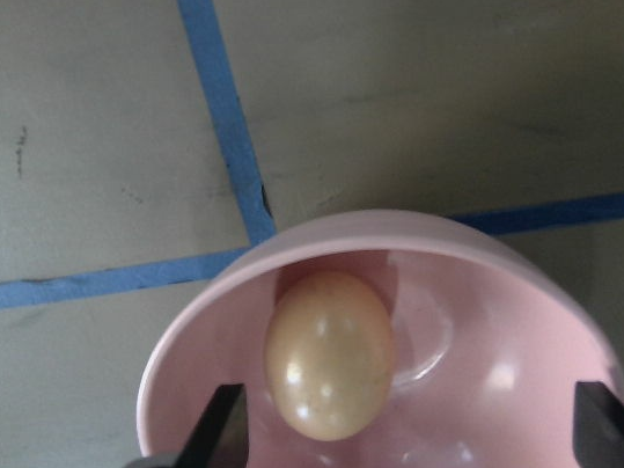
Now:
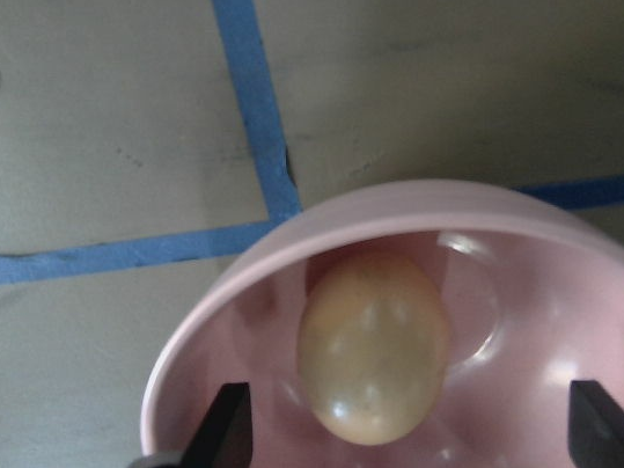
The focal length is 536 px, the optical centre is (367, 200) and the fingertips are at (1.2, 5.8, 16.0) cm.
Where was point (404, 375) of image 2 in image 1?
[355, 377]
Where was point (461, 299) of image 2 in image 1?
[414, 312]
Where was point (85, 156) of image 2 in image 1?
[94, 195]
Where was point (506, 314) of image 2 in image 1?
[454, 327]
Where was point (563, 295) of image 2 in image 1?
[498, 311]
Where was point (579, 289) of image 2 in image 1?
[508, 303]
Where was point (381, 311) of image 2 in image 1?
[334, 320]
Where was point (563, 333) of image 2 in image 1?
[502, 344]
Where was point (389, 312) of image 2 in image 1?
[341, 321]
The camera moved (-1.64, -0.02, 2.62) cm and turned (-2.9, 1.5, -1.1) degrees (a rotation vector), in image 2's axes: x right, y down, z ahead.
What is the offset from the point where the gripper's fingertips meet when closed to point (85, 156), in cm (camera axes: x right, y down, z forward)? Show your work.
In image 1: (94, 195)
Lens distortion: small
Corrected for the turn = (94, 195) rotated by (2.9, -1.5, 1.1) degrees = (76, 162)
Parallax in x = 76 - 85 = -9 px, too small to triangulate
Depth by eye ≈ 14.9 cm
Right of the camera = (x - centre x) * depth / focal length = (85 - 367) * 14.9 / 536 = -7.8 cm
Down from the camera = (y - centre y) * depth / focal length = (156 - 200) * 14.9 / 536 = -1.2 cm
Offset = (right, down, depth) - fingertips = (-7.8, -1.2, 14.9) - (1.2, 5.8, 16.0) = (-9.0, -7.0, -1.1) cm
Would the fingertips close on that exact spot? no
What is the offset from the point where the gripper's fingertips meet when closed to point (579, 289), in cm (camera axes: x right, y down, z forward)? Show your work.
In image 1: (508, 303)
Lens distortion: small
Corrected for the turn = (508, 303) rotated by (2.9, -1.5, 1.1) degrees = (490, 277)
Parallax in x = 490 - 579 = -89 px
Pixels from centre = 490 - 367 = 123 px
Depth = (focal length * move right - pixels from centre * move ahead) / parallax = (536 * (-1.64) - 123 * 2.62) / (-89) = (-879.04 - 322.26) / (-89) = -1201.3 / (-89) = 13.5 cm
Right of the camera = (x - centre x) * depth / focal length = (579 - 367) * 13.5 / 536 = 5.3 cm
Down from the camera = (y - centre y) * depth / focal length = (289 - 200) * 13.5 / 536 = 2.2 cm
Offset = (right, down, depth) - fingertips = (5.3, 2.2, 13.5) - (1.2, 5.8, 16.0) = (4.1, -3.6, -2.5) cm
Would the fingertips close on that exact spot? no
